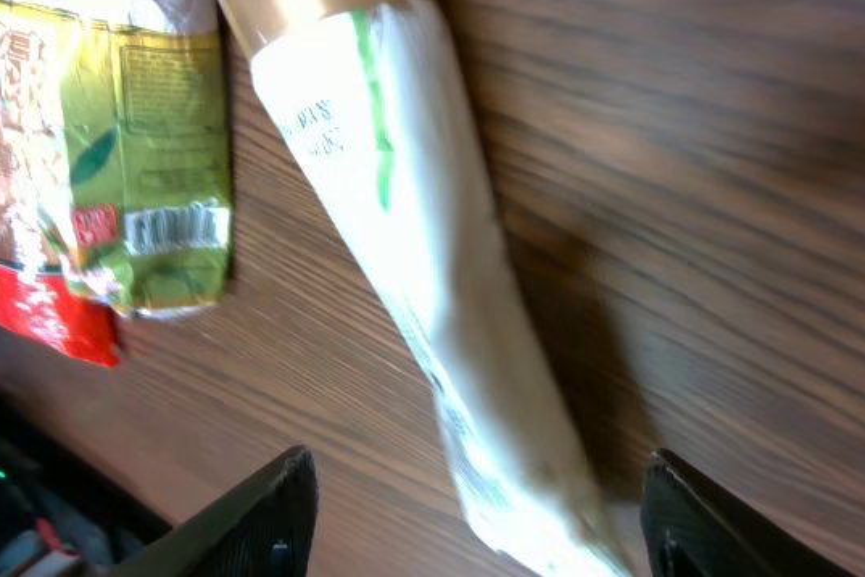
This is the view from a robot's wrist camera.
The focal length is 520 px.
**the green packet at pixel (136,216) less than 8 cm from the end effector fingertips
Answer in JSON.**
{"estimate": false}

